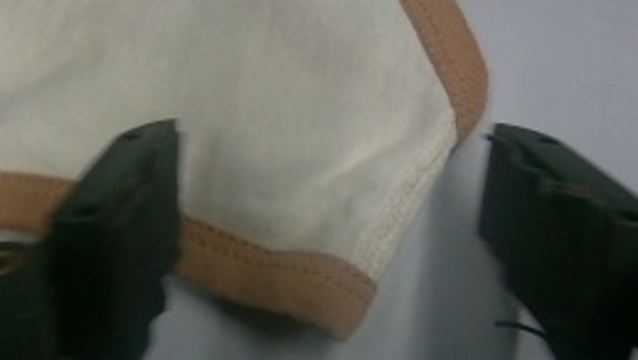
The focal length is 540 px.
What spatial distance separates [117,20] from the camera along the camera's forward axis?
11.3cm

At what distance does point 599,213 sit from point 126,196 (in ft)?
0.200

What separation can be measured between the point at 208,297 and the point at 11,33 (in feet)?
0.250

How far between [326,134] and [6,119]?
0.212 feet

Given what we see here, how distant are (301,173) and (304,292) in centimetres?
2.1

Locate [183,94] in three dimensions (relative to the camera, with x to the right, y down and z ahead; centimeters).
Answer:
(-2.7, -1.7, 10.4)

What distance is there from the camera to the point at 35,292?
0.193ft

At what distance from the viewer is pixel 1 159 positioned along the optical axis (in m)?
0.098

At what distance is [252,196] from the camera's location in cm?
9.5

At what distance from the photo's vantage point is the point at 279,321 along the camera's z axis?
0.300ft

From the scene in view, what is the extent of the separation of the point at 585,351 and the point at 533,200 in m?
0.021

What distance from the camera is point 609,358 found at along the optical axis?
0.073 m

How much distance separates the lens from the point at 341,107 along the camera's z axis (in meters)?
0.100

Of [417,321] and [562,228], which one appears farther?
[417,321]

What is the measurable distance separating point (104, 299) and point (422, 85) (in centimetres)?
6.7

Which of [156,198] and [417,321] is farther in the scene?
[417,321]

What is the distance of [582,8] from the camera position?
0.124 metres

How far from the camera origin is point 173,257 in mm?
87

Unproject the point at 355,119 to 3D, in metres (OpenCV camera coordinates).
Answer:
(0.007, -0.011, 0.099)

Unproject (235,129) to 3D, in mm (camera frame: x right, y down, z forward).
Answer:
(-16, -10, 99)

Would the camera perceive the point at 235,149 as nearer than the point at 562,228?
No
